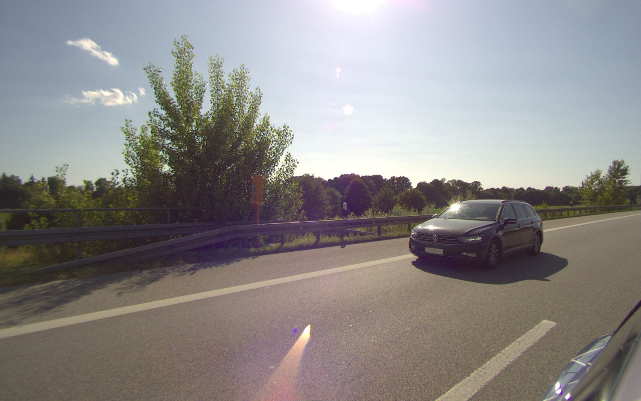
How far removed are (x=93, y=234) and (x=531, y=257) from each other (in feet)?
35.0

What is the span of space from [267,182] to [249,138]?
2.28 metres

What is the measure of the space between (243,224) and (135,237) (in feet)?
10.1

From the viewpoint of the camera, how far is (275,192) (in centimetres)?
1182

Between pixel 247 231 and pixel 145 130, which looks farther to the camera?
pixel 145 130

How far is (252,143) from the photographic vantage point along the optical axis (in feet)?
39.0

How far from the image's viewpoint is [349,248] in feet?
31.1

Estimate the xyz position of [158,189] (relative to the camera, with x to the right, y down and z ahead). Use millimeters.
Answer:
(-4446, -180, 9349)

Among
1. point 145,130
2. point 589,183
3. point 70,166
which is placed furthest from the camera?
point 589,183

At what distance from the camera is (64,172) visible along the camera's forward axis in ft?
26.0

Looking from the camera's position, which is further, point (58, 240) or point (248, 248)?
point (248, 248)

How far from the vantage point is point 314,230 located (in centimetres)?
1012

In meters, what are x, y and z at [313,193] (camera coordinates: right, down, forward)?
(-0.47, -0.73, 73.13)

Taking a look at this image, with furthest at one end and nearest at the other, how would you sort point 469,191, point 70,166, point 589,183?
point 589,183, point 469,191, point 70,166

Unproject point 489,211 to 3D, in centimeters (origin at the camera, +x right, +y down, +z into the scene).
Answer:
(516, 41, 984)

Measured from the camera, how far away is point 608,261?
771cm

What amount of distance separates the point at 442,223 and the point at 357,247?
2690 millimetres

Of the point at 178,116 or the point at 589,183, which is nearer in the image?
the point at 178,116

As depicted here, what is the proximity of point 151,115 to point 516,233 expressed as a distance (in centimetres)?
1116

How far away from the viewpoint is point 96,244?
809cm

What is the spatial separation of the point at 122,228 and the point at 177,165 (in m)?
2.23

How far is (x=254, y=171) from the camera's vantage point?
11.8 meters

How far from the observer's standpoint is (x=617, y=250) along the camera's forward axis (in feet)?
31.2
